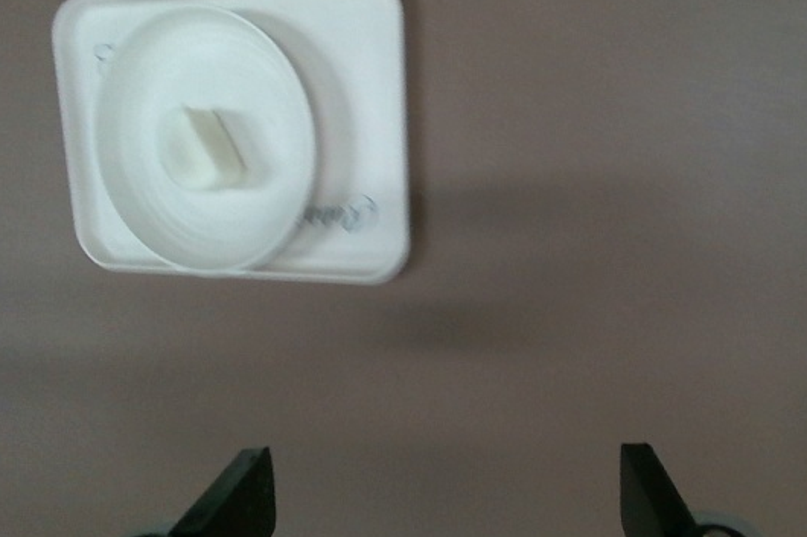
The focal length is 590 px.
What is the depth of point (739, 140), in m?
0.353
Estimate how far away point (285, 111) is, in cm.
43.5
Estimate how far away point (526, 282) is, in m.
0.404
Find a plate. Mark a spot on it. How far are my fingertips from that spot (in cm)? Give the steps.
Where the fingertips would meet: pixel (447, 455), depth ≈ 16.4 cm
Plate: pixel (197, 57), depth ≈ 45.0 cm
Forward = object depth - fingertip depth = 45.0 - 16.4 = 28.6 cm
Right of the fingertips ≈ -21.2 cm
Down from the fingertips ≈ -20.2 cm
Distance = √(forward² + right² + down²) = √(28.6² + (-21.2)² + (-20.2)²) = 40.9 cm
